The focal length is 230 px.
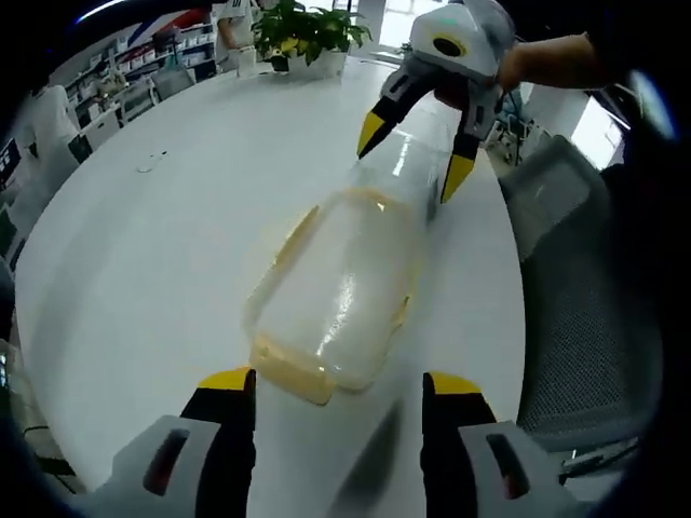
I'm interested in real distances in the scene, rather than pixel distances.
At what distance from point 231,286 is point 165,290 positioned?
0.072 m

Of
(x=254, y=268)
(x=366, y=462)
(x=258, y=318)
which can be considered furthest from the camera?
(x=254, y=268)

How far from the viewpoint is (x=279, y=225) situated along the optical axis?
0.216 metres

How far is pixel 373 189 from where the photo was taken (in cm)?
25.8

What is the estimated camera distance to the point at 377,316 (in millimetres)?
177

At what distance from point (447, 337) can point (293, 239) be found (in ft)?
0.535

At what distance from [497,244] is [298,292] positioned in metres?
0.244

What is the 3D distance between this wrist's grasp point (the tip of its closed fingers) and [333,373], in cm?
3.7

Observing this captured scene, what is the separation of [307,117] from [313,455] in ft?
1.597

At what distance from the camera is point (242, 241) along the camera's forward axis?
0.202 m

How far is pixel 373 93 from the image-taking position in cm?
51.2

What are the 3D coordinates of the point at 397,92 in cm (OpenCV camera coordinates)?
(5.3, -16.6, 16.5)

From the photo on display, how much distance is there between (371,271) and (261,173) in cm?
18.5

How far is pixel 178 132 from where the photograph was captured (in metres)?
0.336

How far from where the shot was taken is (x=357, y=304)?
18.1cm

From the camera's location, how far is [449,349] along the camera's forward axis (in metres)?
0.168

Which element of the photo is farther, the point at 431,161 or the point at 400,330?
the point at 431,161

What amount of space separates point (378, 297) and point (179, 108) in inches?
30.76

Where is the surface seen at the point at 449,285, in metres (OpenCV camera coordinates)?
(0.102, 0.017, 0.201)

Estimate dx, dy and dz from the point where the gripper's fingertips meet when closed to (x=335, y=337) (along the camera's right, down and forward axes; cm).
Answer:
(-0.2, 0.2, 4.1)

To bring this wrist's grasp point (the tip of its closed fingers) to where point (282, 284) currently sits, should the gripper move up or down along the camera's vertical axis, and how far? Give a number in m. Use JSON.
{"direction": "up", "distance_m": 0.037}

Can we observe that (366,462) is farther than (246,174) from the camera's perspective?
No

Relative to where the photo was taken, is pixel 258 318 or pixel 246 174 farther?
pixel 246 174

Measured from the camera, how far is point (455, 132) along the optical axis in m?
0.429

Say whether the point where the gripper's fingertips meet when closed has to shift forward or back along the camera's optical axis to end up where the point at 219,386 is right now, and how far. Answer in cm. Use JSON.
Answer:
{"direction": "back", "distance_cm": 4.7}

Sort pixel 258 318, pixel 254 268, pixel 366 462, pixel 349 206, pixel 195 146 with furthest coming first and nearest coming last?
pixel 195 146 → pixel 349 206 → pixel 254 268 → pixel 258 318 → pixel 366 462

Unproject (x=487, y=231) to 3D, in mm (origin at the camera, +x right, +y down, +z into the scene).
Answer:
(188, -46, 250)
